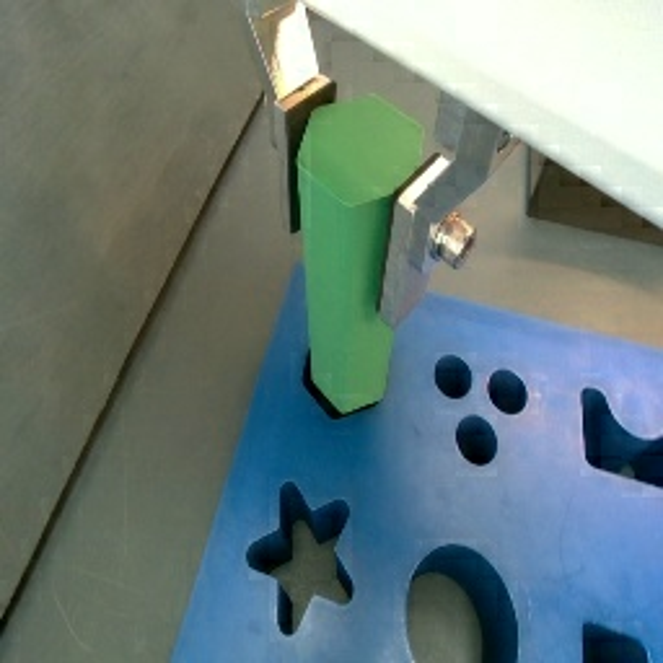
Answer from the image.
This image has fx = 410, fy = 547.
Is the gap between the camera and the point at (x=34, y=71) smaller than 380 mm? Yes.
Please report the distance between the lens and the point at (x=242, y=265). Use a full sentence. Relative to the camera, the point at (x=242, y=265) sits at a depth of 310 mm.
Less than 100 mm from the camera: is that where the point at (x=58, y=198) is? No.
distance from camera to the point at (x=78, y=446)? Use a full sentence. In this image, the depth of the point at (x=78, y=446) is roughly 246 mm.
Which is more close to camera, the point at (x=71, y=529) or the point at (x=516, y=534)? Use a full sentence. Of the point at (x=71, y=529) and the point at (x=516, y=534), nearest the camera position is the point at (x=516, y=534).
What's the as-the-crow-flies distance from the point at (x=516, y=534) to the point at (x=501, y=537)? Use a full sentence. The point at (x=516, y=534) and the point at (x=501, y=537) are 7 mm apart.
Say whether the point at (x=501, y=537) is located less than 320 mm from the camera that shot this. Yes.
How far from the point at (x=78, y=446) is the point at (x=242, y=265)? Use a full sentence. In the real scene, the point at (x=242, y=265) and the point at (x=78, y=446) are separated by 142 mm, point to point.
